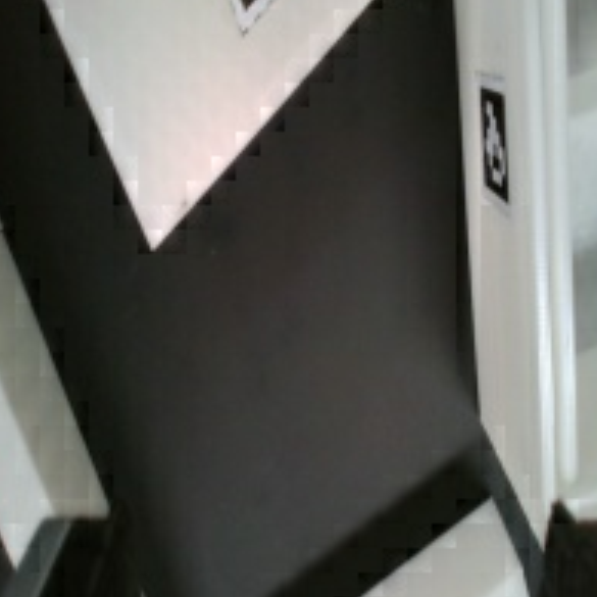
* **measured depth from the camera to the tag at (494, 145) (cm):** 16.2
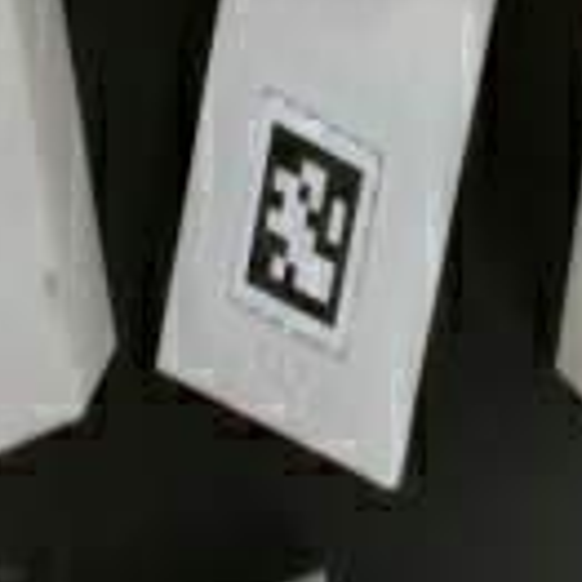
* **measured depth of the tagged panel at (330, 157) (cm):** 14.2
